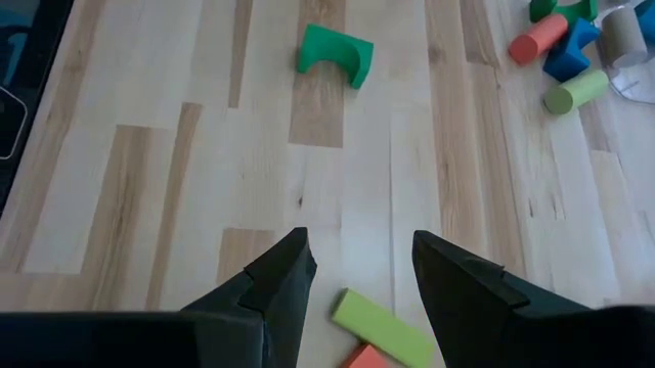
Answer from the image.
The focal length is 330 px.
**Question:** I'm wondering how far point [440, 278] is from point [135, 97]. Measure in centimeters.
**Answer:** 27.0cm

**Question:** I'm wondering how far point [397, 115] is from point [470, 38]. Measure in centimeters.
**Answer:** 13.8cm

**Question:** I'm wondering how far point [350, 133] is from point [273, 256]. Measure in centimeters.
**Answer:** 21.8cm

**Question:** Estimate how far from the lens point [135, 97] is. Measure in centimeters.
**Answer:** 25.9cm

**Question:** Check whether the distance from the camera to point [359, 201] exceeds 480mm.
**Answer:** no

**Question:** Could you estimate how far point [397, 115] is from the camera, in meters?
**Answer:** 0.306m

